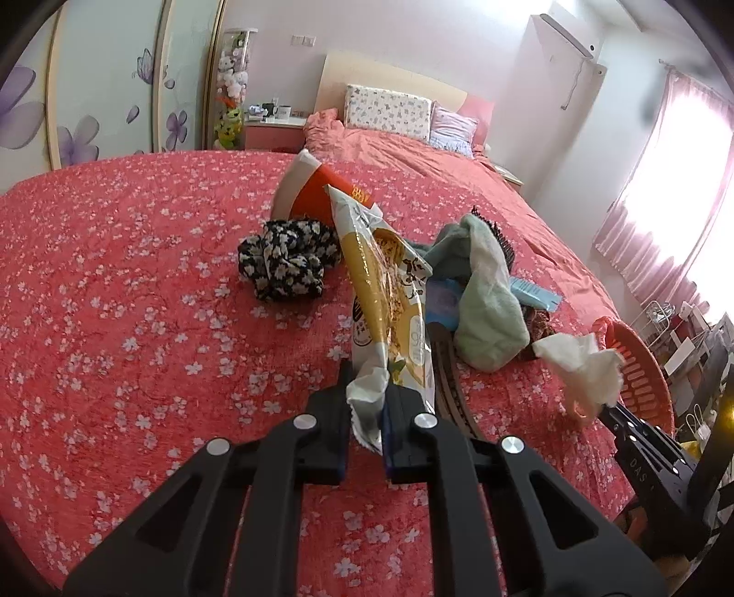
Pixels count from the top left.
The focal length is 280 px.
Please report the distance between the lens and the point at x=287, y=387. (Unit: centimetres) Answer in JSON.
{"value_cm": 15.3}
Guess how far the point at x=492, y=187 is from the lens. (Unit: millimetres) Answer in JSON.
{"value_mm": 1467}
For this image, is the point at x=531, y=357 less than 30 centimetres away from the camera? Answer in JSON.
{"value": true}
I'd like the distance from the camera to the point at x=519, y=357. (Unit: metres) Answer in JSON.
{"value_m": 0.214}
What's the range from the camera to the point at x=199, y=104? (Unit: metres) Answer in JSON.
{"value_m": 1.360}
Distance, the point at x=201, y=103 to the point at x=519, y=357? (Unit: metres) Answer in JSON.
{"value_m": 2.262}
